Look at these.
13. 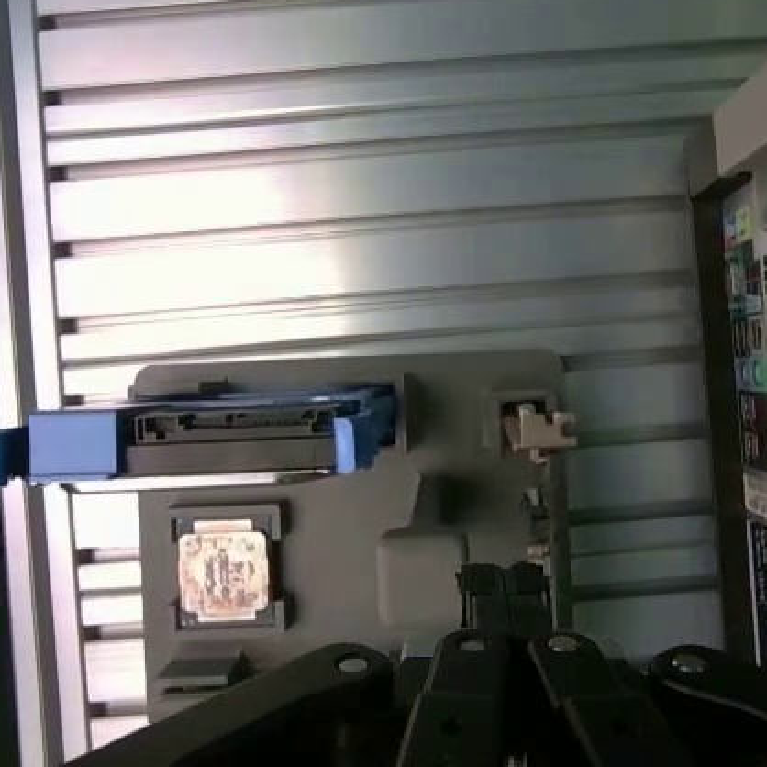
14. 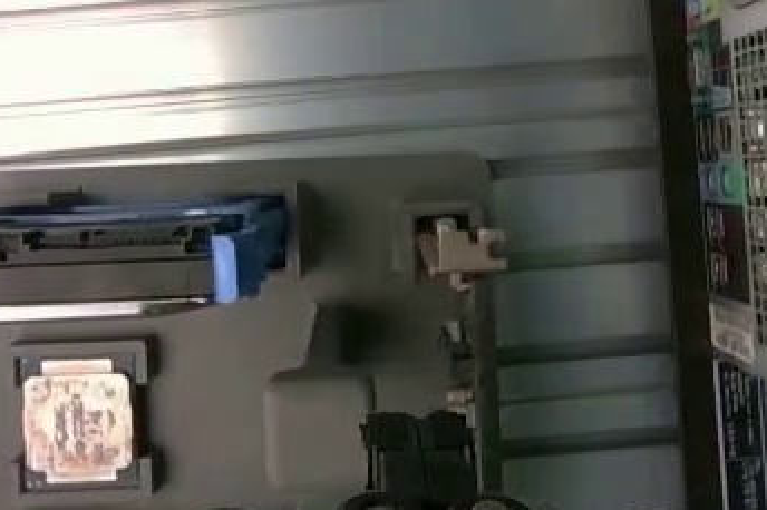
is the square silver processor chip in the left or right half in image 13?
left
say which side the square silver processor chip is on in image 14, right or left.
left
